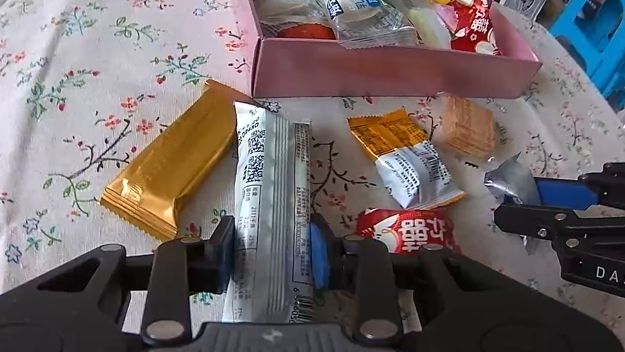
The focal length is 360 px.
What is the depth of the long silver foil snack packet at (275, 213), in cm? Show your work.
Physical size ≈ 3.0 cm
Opposite edges: (234, 211), (309, 216)
Size in the image = √((309 − 234)² + (216 − 211)²) = 75 px
Depth = focal length × physical size ÷ size in the image = 360 × 3.0 ÷ 75 = 14.4 cm
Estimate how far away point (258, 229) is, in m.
0.14
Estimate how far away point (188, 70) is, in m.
0.23
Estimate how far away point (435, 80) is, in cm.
23.5
